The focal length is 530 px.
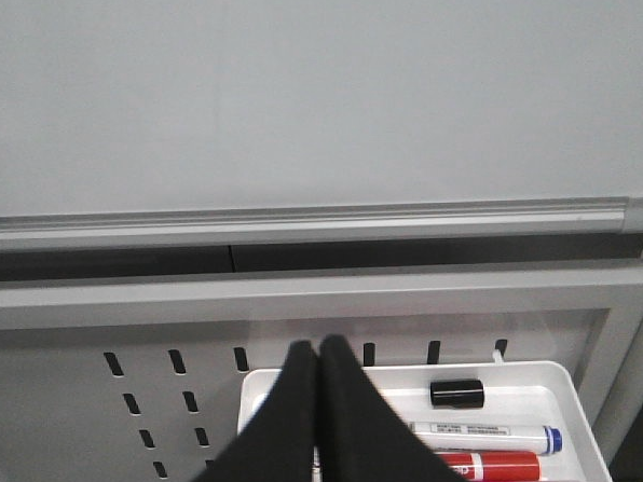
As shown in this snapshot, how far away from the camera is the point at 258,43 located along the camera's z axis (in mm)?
203

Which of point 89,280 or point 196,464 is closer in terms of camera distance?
point 89,280

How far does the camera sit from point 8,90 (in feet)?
0.70

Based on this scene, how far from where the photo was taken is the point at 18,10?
0.20 m

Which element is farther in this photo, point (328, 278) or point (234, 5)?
point (328, 278)

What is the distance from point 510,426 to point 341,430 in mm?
261

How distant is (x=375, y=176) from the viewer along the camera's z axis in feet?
0.79

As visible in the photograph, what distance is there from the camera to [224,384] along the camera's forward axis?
0.34m

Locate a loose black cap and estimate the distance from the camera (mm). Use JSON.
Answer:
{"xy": [456, 394], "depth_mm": 320}

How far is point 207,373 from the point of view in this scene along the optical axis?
33.1 cm

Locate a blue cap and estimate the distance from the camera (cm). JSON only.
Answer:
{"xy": [556, 440], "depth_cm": 30.0}

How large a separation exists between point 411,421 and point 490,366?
0.192 feet

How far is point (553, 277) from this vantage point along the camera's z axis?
27.7cm

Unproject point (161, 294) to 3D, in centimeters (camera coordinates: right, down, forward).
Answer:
(-8.5, 2.9, 28.2)

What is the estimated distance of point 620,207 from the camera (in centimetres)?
24.9

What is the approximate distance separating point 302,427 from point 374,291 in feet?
0.66

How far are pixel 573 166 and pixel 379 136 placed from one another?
89 millimetres

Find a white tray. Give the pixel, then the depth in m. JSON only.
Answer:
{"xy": [574, 403], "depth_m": 0.310}

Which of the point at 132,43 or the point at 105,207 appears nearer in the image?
the point at 132,43

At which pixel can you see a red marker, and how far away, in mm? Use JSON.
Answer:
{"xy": [491, 465], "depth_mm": 285}

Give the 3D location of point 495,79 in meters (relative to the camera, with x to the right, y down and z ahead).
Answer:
(0.070, -0.065, 0.213)
